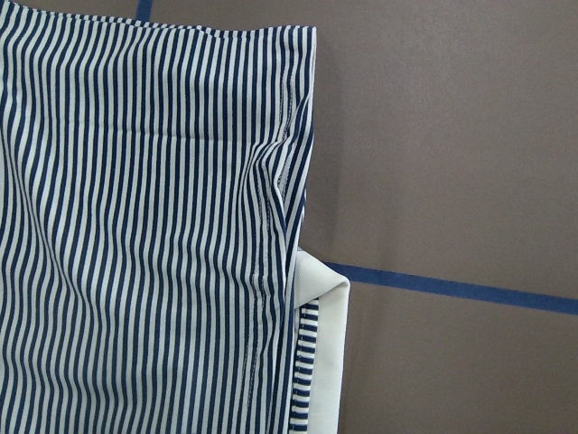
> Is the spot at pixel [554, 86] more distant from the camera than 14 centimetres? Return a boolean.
true
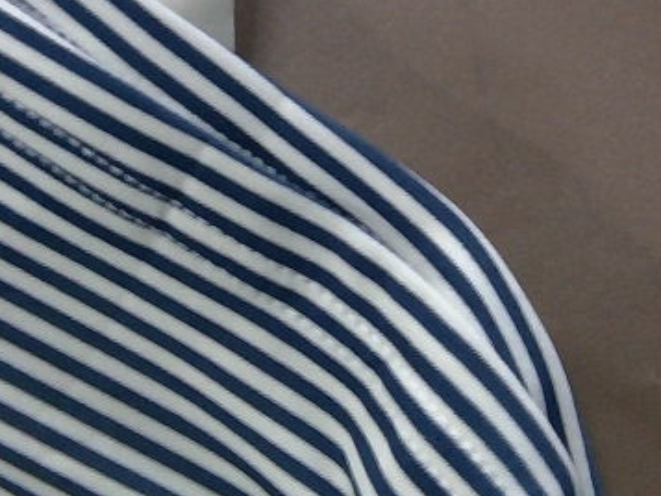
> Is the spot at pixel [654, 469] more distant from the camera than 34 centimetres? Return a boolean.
false
